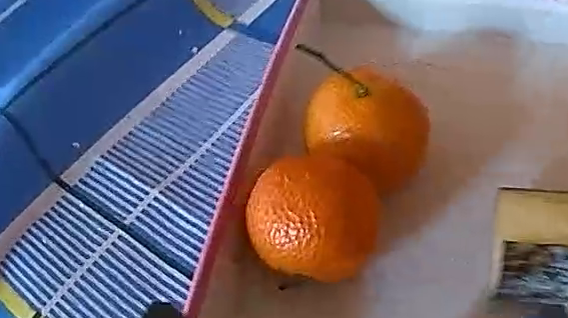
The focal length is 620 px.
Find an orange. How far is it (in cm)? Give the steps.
Pixel: (311, 208)
Edge pixels: (247, 201), (378, 230)
Apparent size = sqrt((378 - 247)**2 + (230 - 201)**2) = 134 px
Actual size ~ 3.7 cm
Depth = focal length * actual size / apparent size = 620 * 3.7 / 134 = 17.1 cm
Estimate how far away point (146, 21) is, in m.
0.260
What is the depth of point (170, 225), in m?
0.205
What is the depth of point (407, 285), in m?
0.185
